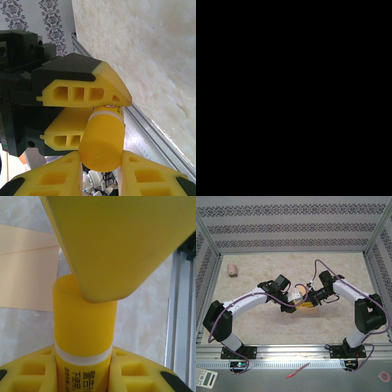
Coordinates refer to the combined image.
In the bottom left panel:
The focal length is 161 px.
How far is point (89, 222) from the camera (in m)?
0.031
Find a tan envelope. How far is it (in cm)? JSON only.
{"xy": [2, 273], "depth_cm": 20.3}
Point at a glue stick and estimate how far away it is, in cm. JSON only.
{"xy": [83, 330], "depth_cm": 5.3}
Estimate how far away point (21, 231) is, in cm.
21.8
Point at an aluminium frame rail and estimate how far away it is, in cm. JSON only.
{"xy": [188, 319], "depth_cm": 26.5}
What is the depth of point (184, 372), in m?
0.246
